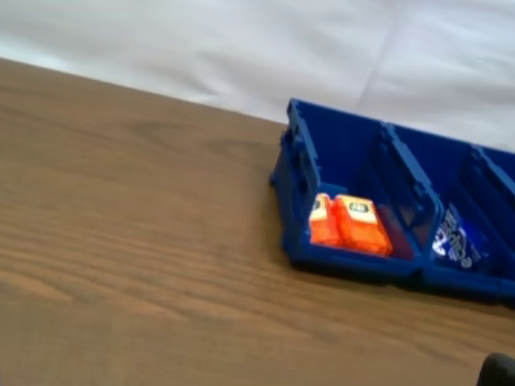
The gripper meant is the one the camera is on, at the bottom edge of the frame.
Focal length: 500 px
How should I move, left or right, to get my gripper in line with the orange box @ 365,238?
right
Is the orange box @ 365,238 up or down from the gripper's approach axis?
down
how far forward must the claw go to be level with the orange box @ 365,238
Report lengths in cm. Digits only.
27.9
